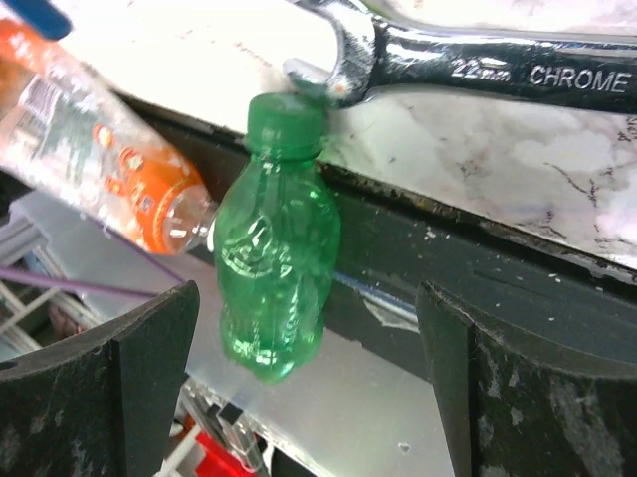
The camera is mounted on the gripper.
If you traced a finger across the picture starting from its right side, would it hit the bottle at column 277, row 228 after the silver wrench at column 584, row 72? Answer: yes
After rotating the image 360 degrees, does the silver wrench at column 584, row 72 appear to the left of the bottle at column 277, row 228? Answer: no
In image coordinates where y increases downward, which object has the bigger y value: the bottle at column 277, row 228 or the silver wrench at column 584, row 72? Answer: the bottle
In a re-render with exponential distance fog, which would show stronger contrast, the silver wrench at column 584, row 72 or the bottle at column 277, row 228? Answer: the silver wrench
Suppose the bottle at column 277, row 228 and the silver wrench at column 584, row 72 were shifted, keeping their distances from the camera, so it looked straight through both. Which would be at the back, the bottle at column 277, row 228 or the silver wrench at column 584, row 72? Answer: the bottle
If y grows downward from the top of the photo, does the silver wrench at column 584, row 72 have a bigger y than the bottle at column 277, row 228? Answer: no
